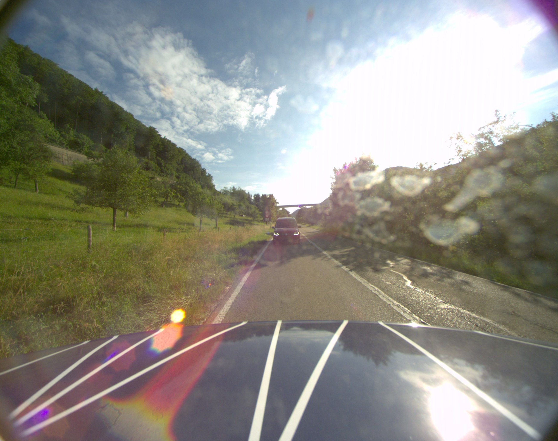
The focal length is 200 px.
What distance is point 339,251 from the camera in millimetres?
10042

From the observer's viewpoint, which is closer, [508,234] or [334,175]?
[508,234]

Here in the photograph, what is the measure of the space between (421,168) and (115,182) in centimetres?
2049

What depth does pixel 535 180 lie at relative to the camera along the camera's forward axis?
17.6 feet

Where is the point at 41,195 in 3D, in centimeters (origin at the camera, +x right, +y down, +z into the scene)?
(-2558, -294, 2099)

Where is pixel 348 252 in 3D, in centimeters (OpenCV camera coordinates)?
(339, 148, 973)

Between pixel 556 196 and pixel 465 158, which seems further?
pixel 465 158

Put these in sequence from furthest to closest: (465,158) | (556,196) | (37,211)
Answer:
1. (37,211)
2. (465,158)
3. (556,196)

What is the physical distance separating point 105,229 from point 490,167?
71.6 feet

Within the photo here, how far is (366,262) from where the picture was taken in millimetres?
7521

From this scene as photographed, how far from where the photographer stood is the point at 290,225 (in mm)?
14668

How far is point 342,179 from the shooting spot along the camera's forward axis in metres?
20.4

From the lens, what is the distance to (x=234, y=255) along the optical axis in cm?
923

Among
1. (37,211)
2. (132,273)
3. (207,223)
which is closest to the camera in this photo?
(132,273)

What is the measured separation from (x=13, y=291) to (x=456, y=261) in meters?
11.2

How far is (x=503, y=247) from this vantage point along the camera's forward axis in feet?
21.6

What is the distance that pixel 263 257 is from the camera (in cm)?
906

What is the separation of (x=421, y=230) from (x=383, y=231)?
171 inches

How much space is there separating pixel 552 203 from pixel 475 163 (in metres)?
6.15

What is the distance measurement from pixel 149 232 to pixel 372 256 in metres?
14.8

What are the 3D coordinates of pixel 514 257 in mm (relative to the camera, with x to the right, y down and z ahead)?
(7913, 1187, 6625)

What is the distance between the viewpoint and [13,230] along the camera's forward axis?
23.4 feet
